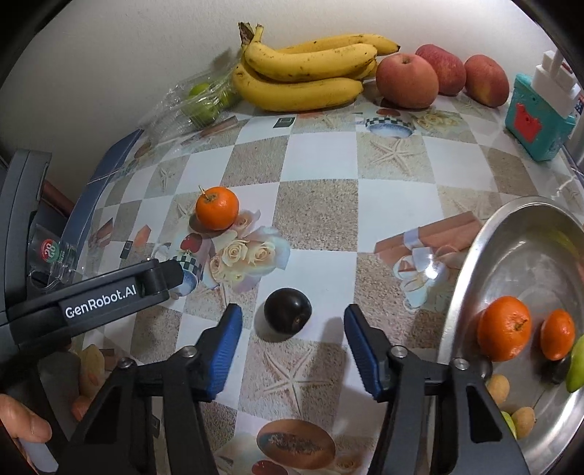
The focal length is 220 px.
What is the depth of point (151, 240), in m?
0.21
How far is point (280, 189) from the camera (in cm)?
18.6
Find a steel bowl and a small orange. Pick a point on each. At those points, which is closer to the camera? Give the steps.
Steel bowl: pixel (471, 263), depth ≈ 9.3 cm
Small orange: pixel (216, 207), depth ≈ 16.5 cm
Comparison: 9.3 < 16.5
Answer: steel bowl
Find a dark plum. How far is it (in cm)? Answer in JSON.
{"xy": [287, 311], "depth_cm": 12.5}
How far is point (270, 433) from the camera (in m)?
0.11
